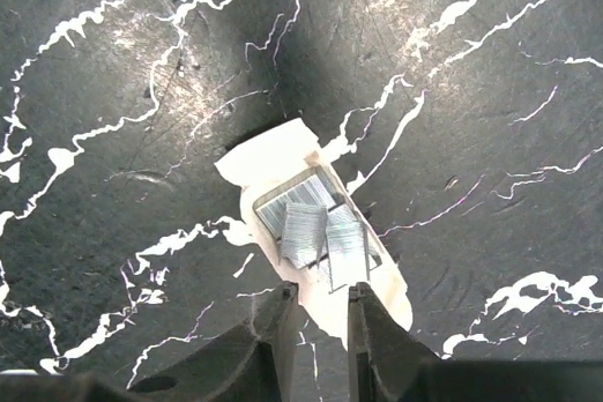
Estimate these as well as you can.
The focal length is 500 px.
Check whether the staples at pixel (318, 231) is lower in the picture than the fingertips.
no
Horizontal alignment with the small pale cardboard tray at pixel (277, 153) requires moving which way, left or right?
left
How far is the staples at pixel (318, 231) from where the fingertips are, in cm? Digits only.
1.8
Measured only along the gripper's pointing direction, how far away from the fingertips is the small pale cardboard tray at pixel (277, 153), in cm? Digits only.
3.0
